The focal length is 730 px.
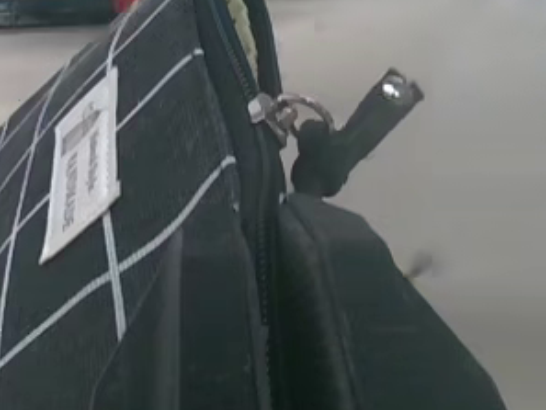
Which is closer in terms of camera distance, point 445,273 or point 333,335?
point 333,335

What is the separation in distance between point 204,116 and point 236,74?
0.015 meters

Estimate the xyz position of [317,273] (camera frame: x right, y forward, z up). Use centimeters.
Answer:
(0.4, 7.3, -0.7)

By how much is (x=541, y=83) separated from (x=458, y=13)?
2.60 inches

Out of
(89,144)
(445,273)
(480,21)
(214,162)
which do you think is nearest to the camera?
(214,162)

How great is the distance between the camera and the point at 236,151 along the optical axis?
116mm

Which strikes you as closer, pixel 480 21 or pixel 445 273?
pixel 445 273

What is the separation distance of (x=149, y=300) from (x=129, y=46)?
0.124 metres

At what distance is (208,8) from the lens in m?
0.161

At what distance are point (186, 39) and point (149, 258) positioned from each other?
57 mm

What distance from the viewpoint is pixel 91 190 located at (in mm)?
153

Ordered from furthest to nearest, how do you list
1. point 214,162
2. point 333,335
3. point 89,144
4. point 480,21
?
point 480,21 → point 89,144 → point 214,162 → point 333,335

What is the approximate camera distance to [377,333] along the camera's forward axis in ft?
0.222

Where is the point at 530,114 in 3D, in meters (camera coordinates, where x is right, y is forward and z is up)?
(0.089, 0.265, 0.032)

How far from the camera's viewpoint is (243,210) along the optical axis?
0.101m

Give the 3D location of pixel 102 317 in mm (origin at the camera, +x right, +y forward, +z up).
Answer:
(-30, 125, -19)

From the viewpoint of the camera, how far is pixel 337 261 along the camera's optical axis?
0.074 m

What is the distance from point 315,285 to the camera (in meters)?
0.072

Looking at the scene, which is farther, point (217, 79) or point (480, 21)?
point (480, 21)

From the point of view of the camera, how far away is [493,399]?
0.212 ft

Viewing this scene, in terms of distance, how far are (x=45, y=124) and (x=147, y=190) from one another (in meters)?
0.083

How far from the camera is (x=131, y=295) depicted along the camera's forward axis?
12.1 cm

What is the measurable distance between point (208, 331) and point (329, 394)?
0.012 metres
